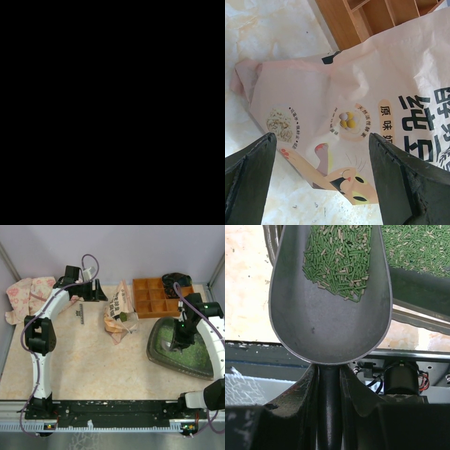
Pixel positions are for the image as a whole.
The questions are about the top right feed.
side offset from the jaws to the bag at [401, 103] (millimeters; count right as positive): 61
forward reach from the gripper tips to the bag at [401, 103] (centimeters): 2.5
